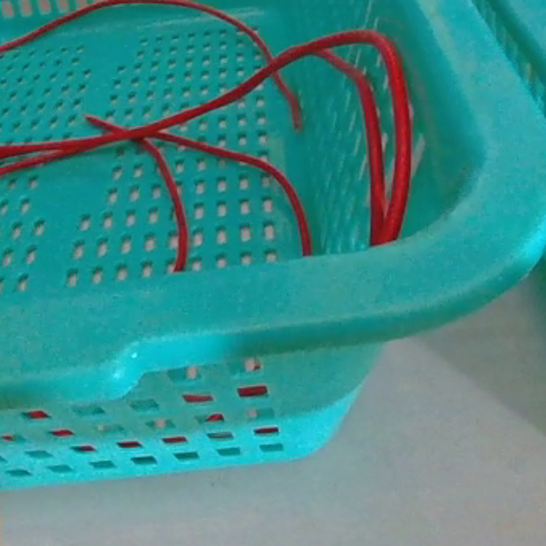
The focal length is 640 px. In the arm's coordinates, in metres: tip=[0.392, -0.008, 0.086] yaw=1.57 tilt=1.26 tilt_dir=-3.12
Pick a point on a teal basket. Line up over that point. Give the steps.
Teal basket: pixel (70, 361)
Where the gripper would land: (309, 498)
Offset right in the picture: about -0.025 m
Offset up in the picture: about 0.001 m
Picture right, in the arm's axes = (cos(yaw), sin(yaw)) = (cos(1.57), sin(1.57)) = (0.001, 1.000)
Picture up, in the arm's axes = (-sin(yaw), cos(yaw)) = (-1.000, 0.001)
Move = offset right * picture right + offset up * picture up = -0.025 * (0.001, 1.000) + 0.001 * (-1.000, 0.001) = (-0.001, -0.025) m
Goal = tip + move = (0.392, -0.008) + (-0.001, -0.025) = (0.391, -0.033) m
Distance to move = sqrt((-0.001)^2 + (-0.025)^2) = 0.025 m
Lined up before the move (within 0.02 m)? 0.025 >= 0.02, so no
